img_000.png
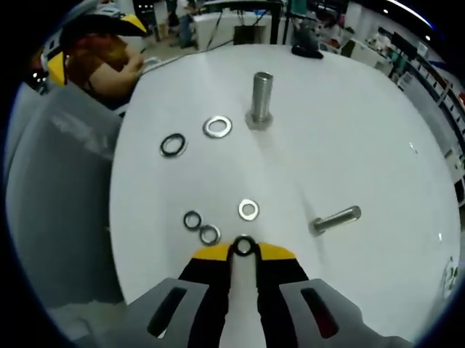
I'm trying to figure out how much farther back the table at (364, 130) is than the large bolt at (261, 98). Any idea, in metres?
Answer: It's 0.042 m deeper.
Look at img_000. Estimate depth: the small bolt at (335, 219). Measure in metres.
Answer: Its depth is about 0.092 m.
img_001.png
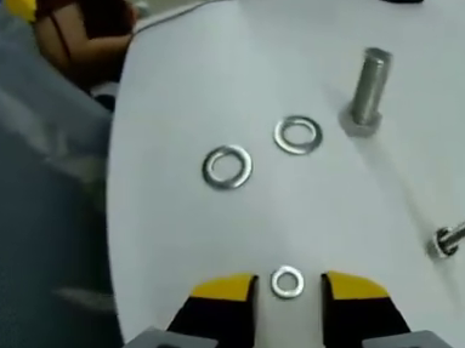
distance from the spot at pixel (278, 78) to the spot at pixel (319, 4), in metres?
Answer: Straight line: 0.210 m.
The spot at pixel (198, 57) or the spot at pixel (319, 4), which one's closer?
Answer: The spot at pixel (198, 57), it seems.
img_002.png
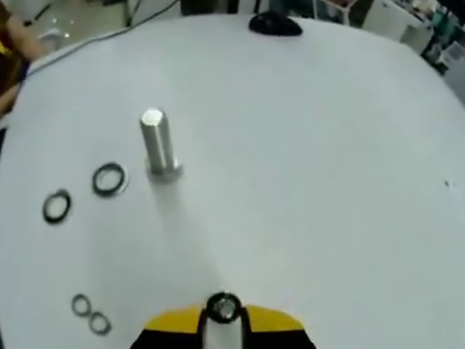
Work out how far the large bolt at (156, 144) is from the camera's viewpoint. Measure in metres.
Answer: Close to 0.164 m.
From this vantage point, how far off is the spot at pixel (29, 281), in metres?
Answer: 0.134 m from the camera.
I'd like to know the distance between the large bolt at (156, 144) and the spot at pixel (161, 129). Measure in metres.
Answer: They're about 0.014 m apart.
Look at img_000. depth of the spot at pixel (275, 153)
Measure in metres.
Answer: 0.162 m from the camera.
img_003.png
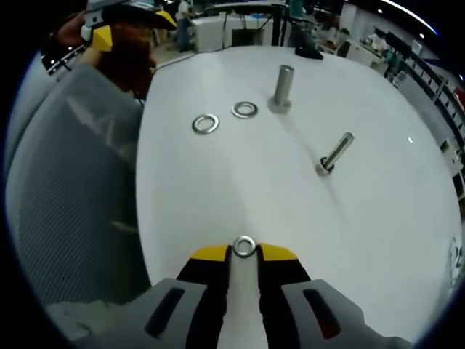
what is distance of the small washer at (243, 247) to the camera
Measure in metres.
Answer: The depth is 0.124 m.
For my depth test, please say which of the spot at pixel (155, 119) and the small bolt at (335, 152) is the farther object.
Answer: The spot at pixel (155, 119) is the more distant one.
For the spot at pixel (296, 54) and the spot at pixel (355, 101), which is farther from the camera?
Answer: I think the spot at pixel (296, 54).
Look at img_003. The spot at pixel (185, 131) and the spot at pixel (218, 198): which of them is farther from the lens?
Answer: The spot at pixel (185, 131) is the farther one.
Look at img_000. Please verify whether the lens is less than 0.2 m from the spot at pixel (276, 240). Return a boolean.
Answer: True
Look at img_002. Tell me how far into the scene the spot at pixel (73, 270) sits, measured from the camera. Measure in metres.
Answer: The spot at pixel (73, 270) sits about 0.149 m away.
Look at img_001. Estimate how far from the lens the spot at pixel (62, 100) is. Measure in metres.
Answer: I'd estimate 0.201 m.
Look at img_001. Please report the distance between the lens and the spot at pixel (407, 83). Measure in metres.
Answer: Estimated at 0.199 m.
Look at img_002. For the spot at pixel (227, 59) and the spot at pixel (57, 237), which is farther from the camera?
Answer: The spot at pixel (227, 59) sits farther back.
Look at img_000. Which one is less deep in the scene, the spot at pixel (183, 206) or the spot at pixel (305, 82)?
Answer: Looks like the spot at pixel (183, 206).
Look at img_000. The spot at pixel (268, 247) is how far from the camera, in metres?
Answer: The depth is 0.094 m.
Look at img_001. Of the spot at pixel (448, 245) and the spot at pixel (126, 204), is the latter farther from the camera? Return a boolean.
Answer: True
